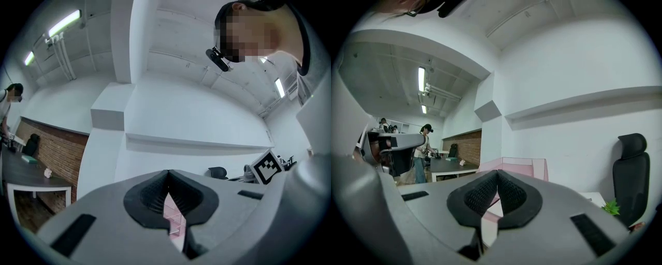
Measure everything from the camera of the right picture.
Q1. Range to the organizer at column 525, row 164? Report lengths in centimetres. Roughly is fine. Just the number.
A1. 52

Q2. What's the z-distance of point column 455, row 85 from the camera? Report lengths in centimetres. Roughly is fine. Just the number.
A2. 235

Q3. Could you estimate how far point column 547, row 106 is from the camera? Report lengths in centimetres. Roughly is fine. Just the number.
A3. 62

